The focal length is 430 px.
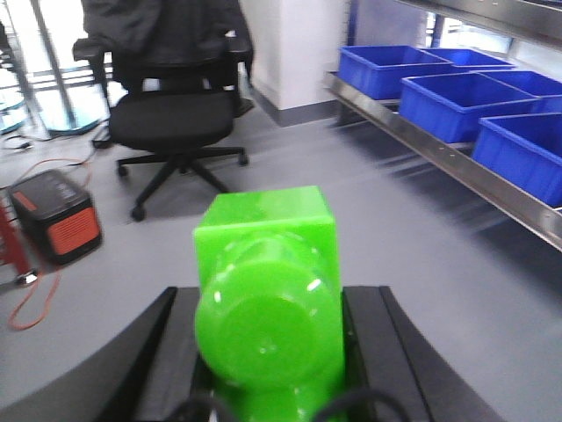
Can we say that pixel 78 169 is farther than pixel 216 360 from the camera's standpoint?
Yes

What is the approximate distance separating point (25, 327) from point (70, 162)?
1.040 metres

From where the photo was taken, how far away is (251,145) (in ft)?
7.834

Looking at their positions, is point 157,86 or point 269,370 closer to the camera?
point 269,370

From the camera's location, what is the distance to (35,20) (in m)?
2.223

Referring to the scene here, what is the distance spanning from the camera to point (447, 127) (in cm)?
165.9

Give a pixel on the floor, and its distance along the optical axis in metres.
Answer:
[395,255], 1.669 metres

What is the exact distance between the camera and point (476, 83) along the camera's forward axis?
1979mm

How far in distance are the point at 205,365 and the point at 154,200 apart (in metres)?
1.941

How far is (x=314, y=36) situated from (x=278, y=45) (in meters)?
0.196

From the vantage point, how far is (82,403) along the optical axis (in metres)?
0.069

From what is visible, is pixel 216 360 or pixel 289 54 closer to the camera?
pixel 216 360

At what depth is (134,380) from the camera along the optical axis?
81 millimetres

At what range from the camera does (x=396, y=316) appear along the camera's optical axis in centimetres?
9.9

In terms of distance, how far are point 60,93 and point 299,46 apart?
53.82 inches

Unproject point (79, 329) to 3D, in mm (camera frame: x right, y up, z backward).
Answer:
(-614, -441, -1408)

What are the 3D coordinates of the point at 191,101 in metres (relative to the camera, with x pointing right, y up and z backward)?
(-0.338, 0.389, -1.867)

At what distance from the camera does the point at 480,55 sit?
7.881 feet
